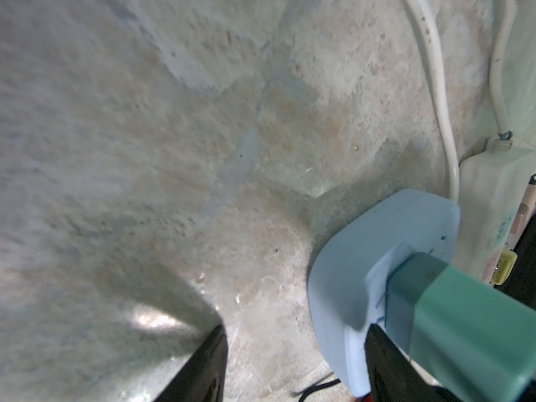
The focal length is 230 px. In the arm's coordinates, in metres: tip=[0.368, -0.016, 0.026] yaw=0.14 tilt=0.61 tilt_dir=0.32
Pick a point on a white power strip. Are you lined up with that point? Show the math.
White power strip: at (491, 193)
Spot straight below the gripper: (276, 307)
Offset right in the picture ≈ 0.165 m
Offset up in the picture ≈ 0.028 m
Picture right, in the arm's axes = (cos(yaw), sin(yaw)) = (cos(0.14), sin(0.14)) = (0.990, 0.140)
Picture up, in the arm's axes = (-sin(yaw), cos(yaw)) = (-0.140, 0.990)
Move = offset right × picture right + offset up × picture up = 0.165 × (0.990, 0.140) + 0.028 × (-0.140, 0.990) = (0.159, 0.051) m
Goal = tip + move = (0.368, -0.016) + (0.159, 0.051) = (0.527, 0.035) m
Length of the move = √(0.159² + 0.051²) = 0.167 m
Lined up (within 0.02 m)? 0.167 ≥ 0.02, so no
